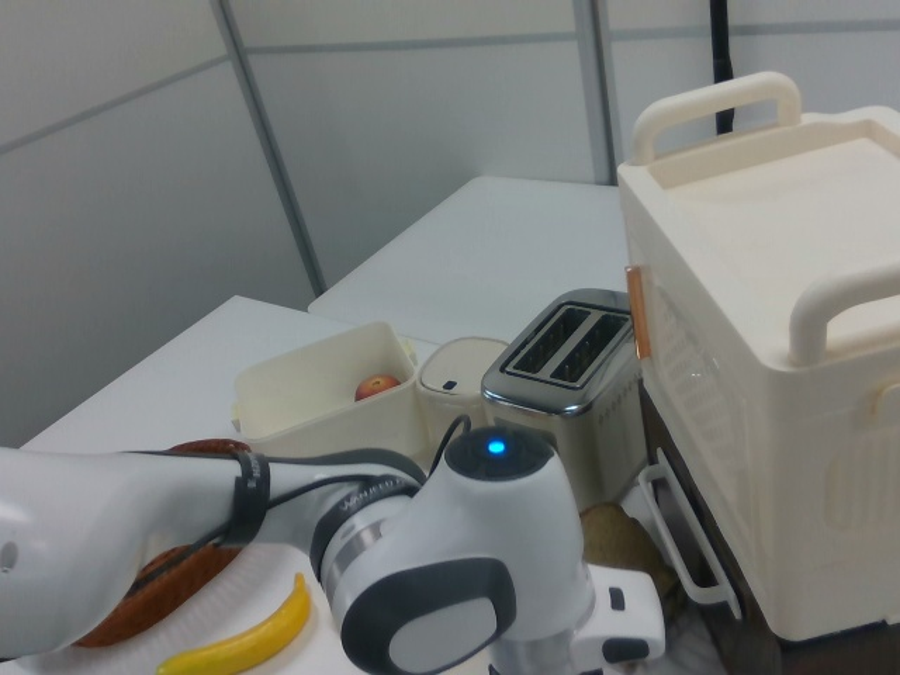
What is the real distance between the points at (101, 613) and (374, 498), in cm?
18.9
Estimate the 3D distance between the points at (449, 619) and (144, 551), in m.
0.185
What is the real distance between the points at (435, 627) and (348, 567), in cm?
6.8
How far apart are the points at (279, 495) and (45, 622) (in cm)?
18.8
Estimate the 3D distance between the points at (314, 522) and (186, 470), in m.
0.103
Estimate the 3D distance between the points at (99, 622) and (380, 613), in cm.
15.9
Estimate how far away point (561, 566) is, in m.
0.556
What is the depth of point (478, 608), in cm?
52.8
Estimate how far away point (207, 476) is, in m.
0.565
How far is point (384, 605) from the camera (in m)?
0.518
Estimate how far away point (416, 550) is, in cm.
52.9
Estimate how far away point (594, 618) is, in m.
0.594
